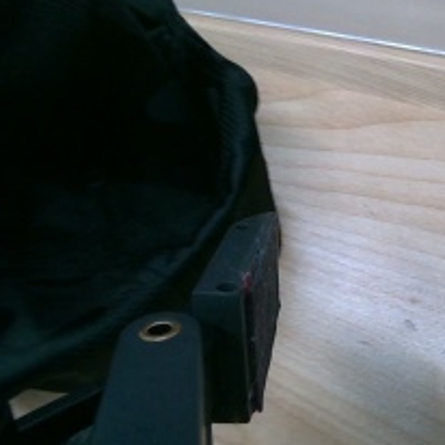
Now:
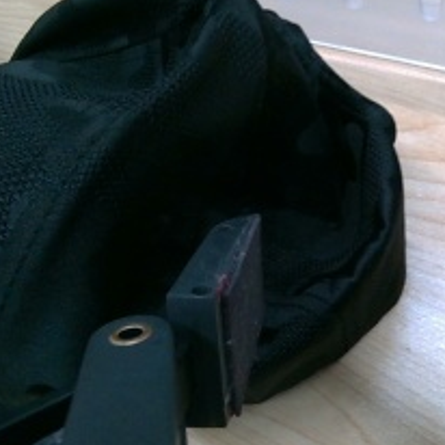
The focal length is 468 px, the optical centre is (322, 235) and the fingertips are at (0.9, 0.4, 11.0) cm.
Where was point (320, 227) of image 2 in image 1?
[191, 201]
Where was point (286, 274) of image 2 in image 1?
[146, 251]
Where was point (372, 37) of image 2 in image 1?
[261, 5]
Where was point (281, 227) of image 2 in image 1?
[144, 203]
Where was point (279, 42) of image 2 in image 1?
out of view
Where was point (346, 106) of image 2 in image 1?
[208, 70]
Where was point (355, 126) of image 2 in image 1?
[213, 89]
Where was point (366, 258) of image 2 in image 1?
[210, 225]
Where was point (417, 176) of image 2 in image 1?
[300, 144]
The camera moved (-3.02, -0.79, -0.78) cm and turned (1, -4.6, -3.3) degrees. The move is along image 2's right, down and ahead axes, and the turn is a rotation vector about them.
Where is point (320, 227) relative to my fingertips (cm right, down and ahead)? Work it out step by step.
Match in image 1: (191, 201)
Lens distortion: small
With the camera's turn undone = (191, 201) rotated by (-1, 4.6, 3.3) degrees = (233, 203)
Disparity in x = 233 - 320 = -87 px
Pixels from centre = 233 - 322 = -89 px
Depth = (focal length × move right - pixels from centre × move ahead) / disparity = (468 × (-3.02) - (-89) × (-0.78)) / (-87) = (-1413.36 - 69.42) / (-87) = -1482.78 / (-87) = 17.0 cm
Right of the camera = (x - centre x) × depth / focal length = (320 - 322) × 17.0 / 468 = -0.1 cm
Down from the camera = (y - centre y) × depth / focal length = (227 - 235) × 17.0 / 468 = -0.3 cm
Offset = (right, down, depth) - fingertips = (-0.1, -0.3, 17.0) - (0.9, 0.4, 11.0) = (-1.0, -0.7, 6.0) cm
Would closing now pinch that exact spot? no
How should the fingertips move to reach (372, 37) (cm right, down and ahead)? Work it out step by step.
Match in image 1: (261, 5)
Lens distortion: small
With the camera's turn undone = (261, 5) rotated by (-1, 4.6, 3.3) degrees = (312, 14)
Disparity in x = 312 - 372 = -60 px
Pixels from centre = 312 - 322 = -10 px
Depth = (focal length × move right - pixels from centre × move ahead) / disparity = (468 × (-3.02) - (-10) × (-0.78)) / (-60) = (-1413.36 - 7.8) / (-60) = -1421.16 / (-60) = 23.7 cm
Right of the camera = (x - centre x) × depth / focal length = (372 - 322) × 23.7 / 468 = 2.5 cm
Down from the camera = (y - centre y) × depth / focal length = (37 - 235) × 23.7 / 468 = -10.0 cm
Offset = (right, down, depth) - fingertips = (2.5, -10.0, 23.7) - (0.9, 0.4, 11.0) = (1.6, -10.4, 12.7) cm
Would closing now pinch that exact spot? no
